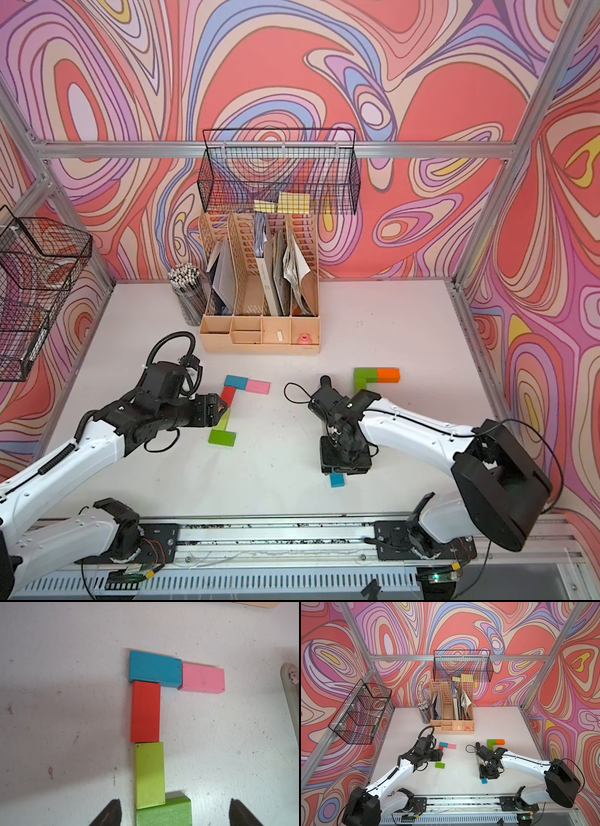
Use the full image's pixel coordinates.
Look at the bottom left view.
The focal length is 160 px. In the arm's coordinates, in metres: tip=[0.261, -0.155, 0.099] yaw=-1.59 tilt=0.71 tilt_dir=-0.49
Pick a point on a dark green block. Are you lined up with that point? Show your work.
Dark green block: at (163, 821)
Going straight down, the gripper lands at: (147, 783)
Error right in the image ≈ 0.018 m
Error up in the image ≈ -0.036 m
Image right, in the arm's axes = (cos(yaw), sin(yaw)) = (cos(-1.59), sin(-1.59)) = (-0.019, -1.000)
Image up, in the arm's axes = (-sin(yaw), cos(yaw)) = (1.000, -0.019)
Move = error right × image right + error up × image up = 0.018 × (-0.019, -1.000) + (-0.036) × (1.000, -0.019) = (-0.036, -0.017) m
Target = tip + move = (0.261, -0.155) + (-0.036, -0.017) = (0.225, -0.172) m
Length of the move = √((-0.036)² + (-0.017)²) = 0.040 m
Lined up (within 0.02 m)? 0.040 ≥ 0.02, so no
